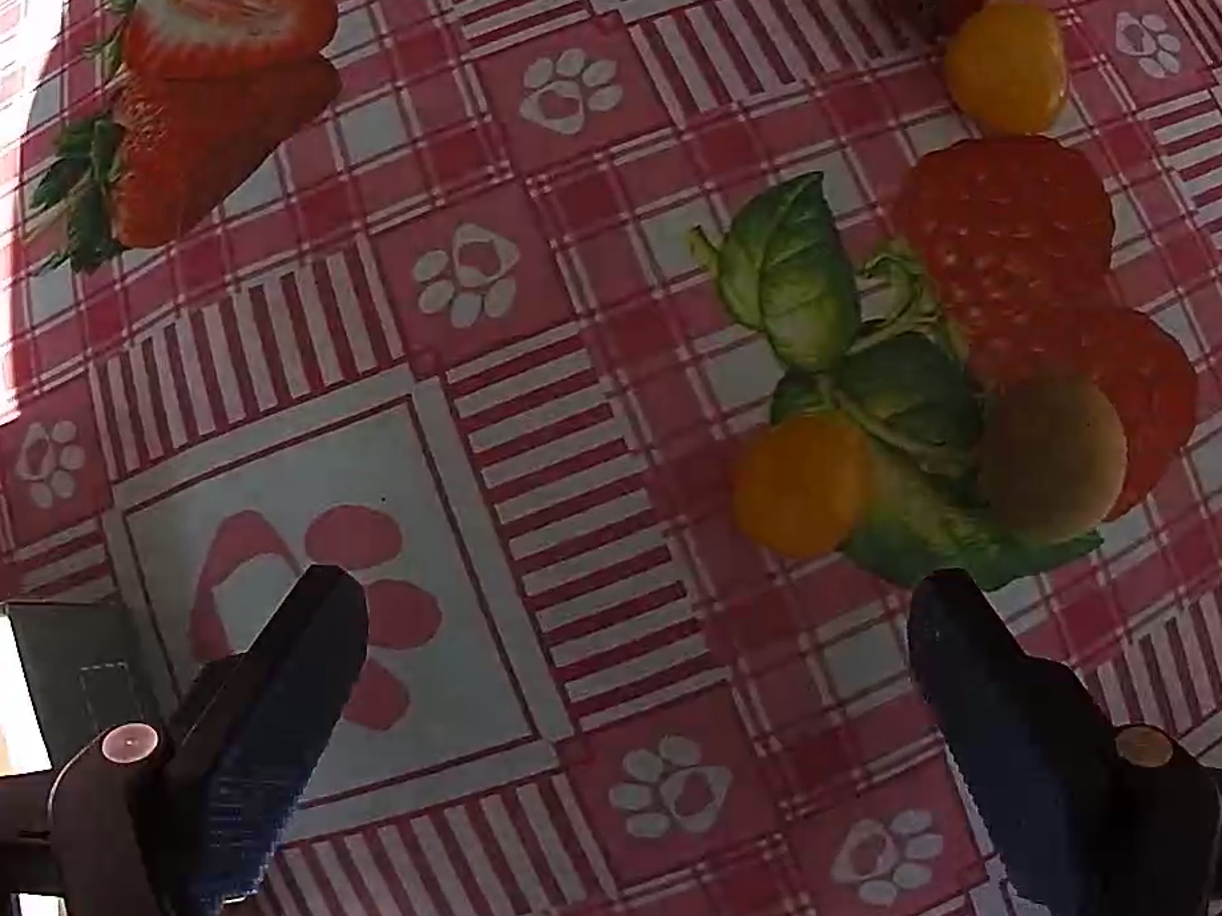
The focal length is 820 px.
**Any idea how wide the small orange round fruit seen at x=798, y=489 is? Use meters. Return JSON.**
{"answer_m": 0.020}

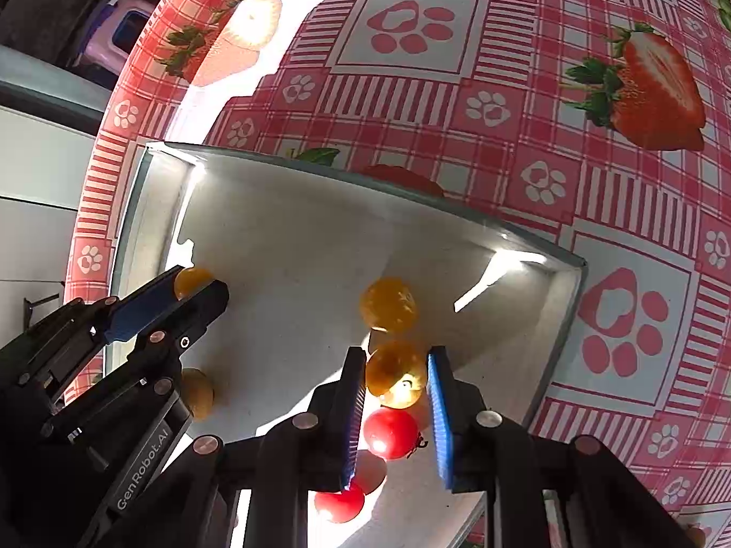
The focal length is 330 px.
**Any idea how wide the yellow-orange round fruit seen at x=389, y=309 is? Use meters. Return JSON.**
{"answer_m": 0.020}

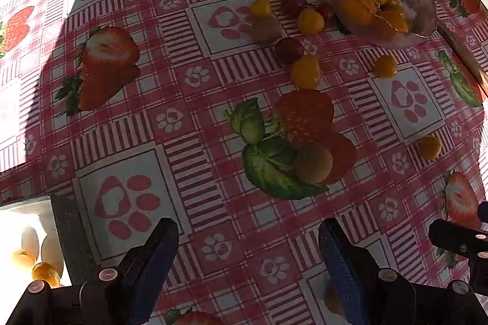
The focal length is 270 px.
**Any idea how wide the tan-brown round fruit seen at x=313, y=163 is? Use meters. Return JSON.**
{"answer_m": 0.024}

